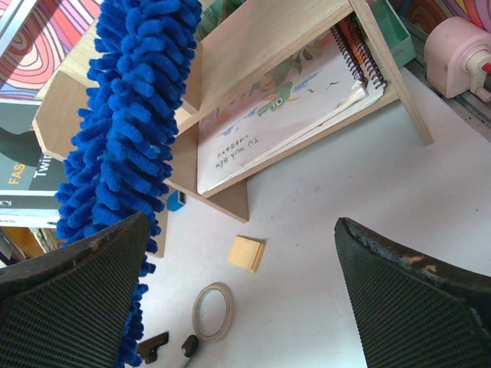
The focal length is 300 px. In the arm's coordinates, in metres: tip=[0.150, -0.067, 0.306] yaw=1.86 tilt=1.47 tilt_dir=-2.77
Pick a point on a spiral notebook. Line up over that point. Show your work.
Spiral notebook: at (331, 80)
Going straight down, the gripper lands at: (410, 312)
Offset right in the image: about 0.011 m (measured in the arm's xy plane; from this camera angle, the point appears left of the landing spot)
Offset up in the image: about 0.252 m
Image right, in the arm's axes = (cos(yaw), sin(yaw)) = (cos(1.86), sin(1.86)) = (-0.285, 0.958)
Image up, in the arm's axes = (-sin(yaw), cos(yaw)) = (-0.958, -0.285)
Move = offset right * image right + offset up * image up = 0.011 * (-0.285, 0.958) + 0.252 * (-0.958, -0.285) = (-0.245, -0.061) m
Target = tip + move = (0.150, -0.067) + (-0.245, -0.061) = (-0.095, -0.128) m
Distance to move = sqrt((-0.245)^2 + (-0.061)^2) = 0.252 m
Lined up already (within 0.02 m)? 0.252 >= 0.02, so no
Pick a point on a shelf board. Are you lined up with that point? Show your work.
Shelf board: at (389, 96)
Going straight down, the gripper lands at: (410, 312)
Offset right in the image: about 0.064 m (measured in the arm's xy plane; from this camera angle, the point appears left of the landing spot)
Offset up in the image: about 0.202 m
Image right, in the arm's axes = (cos(yaw), sin(yaw)) = (cos(1.86), sin(1.86)) = (-0.285, 0.958)
Image up, in the arm's axes = (-sin(yaw), cos(yaw)) = (-0.958, -0.285)
Move = offset right * image right + offset up * image up = 0.064 * (-0.285, 0.958) + 0.202 * (-0.958, -0.285) = (-0.212, 0.004) m
Target = tip + move = (0.150, -0.067) + (-0.212, 0.004) = (-0.062, -0.063) m
Distance to move = sqrt((-0.212)^2 + 0.004^2) = 0.212 m
Lined up (within 0.02 m)? 0.212 >= 0.02, so no
